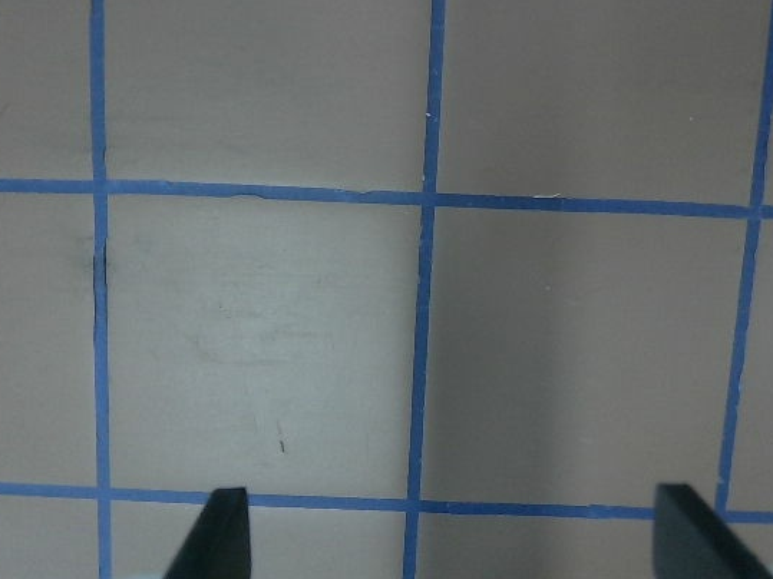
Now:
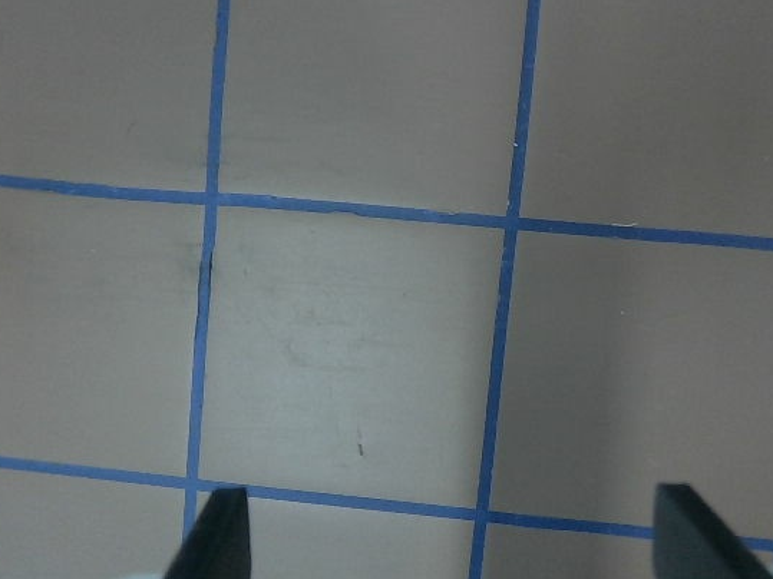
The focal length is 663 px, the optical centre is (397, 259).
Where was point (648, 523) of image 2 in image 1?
[586, 503]
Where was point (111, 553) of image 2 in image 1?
[22, 571]
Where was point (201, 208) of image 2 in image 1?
[89, 198]
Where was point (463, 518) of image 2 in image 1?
[395, 509]
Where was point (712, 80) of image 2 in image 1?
[633, 37]
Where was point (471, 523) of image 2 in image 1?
[402, 514]
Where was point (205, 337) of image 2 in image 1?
[105, 338]
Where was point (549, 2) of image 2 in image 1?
out of view
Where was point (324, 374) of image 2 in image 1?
[238, 370]
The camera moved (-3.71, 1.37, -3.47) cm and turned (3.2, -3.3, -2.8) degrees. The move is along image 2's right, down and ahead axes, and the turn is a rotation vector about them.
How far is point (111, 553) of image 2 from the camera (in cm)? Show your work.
Same point in image 1: (22, 571)
Lens distortion: small
Corrected for the turn = (22, 571) rotated by (-3.2, 3.3, 2.8) degrees = (46, 589)
Parallax in x = 46 - 111 = -65 px
Pixels from centre = 46 - 397 = -351 px
Depth = (focal length * move right - pixels from centre * move ahead) / parallax = (663 * (-3.71) - (-351) * (-3.47)) / (-65) = (-2459.73 - 1217.97) / (-65) = -3677.7 / (-65) = 56.6 cm
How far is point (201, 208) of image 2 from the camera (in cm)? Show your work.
Same point in image 1: (89, 198)
Lens distortion: small
Corrected for the turn = (89, 198) rotated by (-3.2, 3.3, 2.8) degrees = (138, 223)
Parallax in x = 138 - 201 = -63 px
Pixels from centre = 138 - 397 = -259 px
Depth = (focal length * move right - pixels from centre * move ahead) / parallax = (663 * (-3.71) - (-259) * (-3.47)) / (-63) = (-2459.73 - 898.73) / (-63) = -3358.46 / (-63) = 53.3 cm
